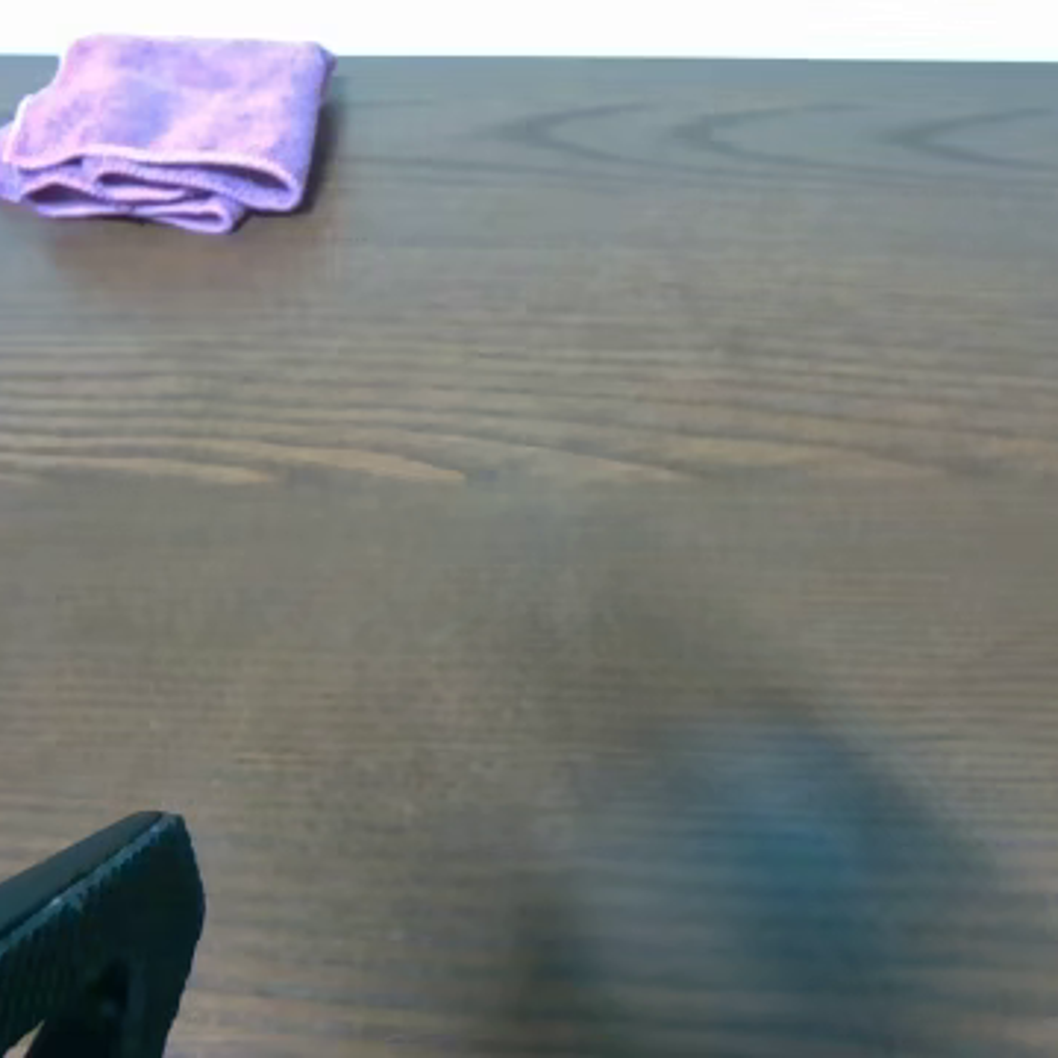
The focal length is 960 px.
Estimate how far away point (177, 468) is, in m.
0.31
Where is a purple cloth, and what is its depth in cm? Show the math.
Pixel: (160, 136)
Edge pixels: (2, 127), (313, 139)
Size in the image = √((313 − 2)² + (139 − 127)²) = 311 px
True size ≈ 13.1 cm
Depth = focal length × true size ÷ size in the image = 960 × 13.1 ÷ 311 = 40.4 cm
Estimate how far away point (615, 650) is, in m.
0.27
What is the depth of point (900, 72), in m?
0.54
